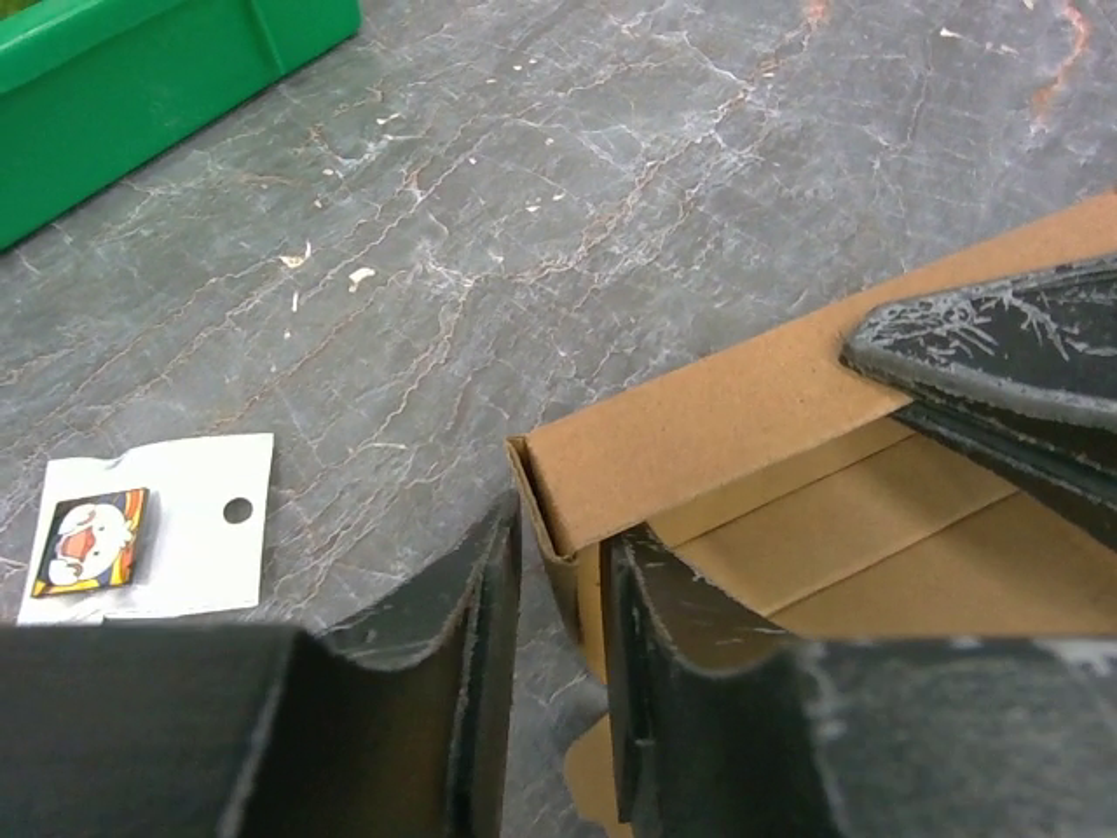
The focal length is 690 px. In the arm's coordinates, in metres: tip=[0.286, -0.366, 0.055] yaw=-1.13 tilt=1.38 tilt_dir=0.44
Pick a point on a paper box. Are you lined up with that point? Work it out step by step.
Paper box: at (765, 461)
Spot straight below the gripper: (558, 510)
Error right in the picture ≈ 0.035 m
Error up in the picture ≈ -0.009 m (measured parallel to the ground, though from here the point appears above the landing spot)
Picture right, in the arm's axes = (cos(yaw), sin(yaw)) = (cos(-1.13), sin(-1.13)) = (0.427, -0.904)
Picture up, in the arm's axes = (-sin(yaw), cos(yaw)) = (0.904, 0.427)
Move = error right * picture right + error up * picture up = 0.035 * (0.427, -0.904) + (-0.009) * (0.904, 0.427) = (0.007, -0.035) m
Goal = tip + move = (0.286, -0.366) + (0.007, -0.035) = (0.293, -0.401) m
Length of the move = sqrt(0.007^2 + (-0.035)^2) = 0.036 m
Lined up (within 0.02 m)? 0.036 >= 0.02, so no
